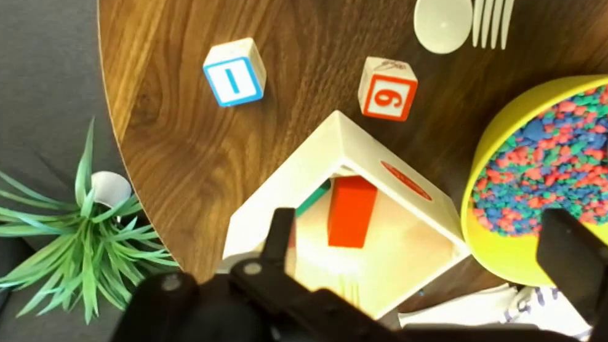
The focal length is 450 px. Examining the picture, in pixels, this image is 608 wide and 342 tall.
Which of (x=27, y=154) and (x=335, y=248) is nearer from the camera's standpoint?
(x=335, y=248)

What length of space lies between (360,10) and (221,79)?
0.320 ft

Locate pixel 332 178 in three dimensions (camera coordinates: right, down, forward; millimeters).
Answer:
(23, 6, 355)

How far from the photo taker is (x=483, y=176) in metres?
0.323

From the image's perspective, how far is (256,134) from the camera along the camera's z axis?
1.103 feet

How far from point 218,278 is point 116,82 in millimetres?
237

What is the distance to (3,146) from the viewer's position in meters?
1.064

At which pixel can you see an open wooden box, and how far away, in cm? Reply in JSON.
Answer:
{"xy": [426, 187], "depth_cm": 34.4}

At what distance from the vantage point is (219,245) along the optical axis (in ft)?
1.313

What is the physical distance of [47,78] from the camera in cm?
97.5

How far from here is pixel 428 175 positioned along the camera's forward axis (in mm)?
358

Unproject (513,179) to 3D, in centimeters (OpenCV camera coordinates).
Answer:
(15.7, 0.6, 32.9)

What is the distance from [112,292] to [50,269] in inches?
5.26

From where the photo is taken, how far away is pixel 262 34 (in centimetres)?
29.4

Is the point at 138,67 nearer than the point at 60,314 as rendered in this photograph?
Yes

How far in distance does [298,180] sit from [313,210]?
0.248ft

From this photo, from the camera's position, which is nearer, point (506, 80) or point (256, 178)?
point (506, 80)

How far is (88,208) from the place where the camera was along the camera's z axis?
2.925 feet
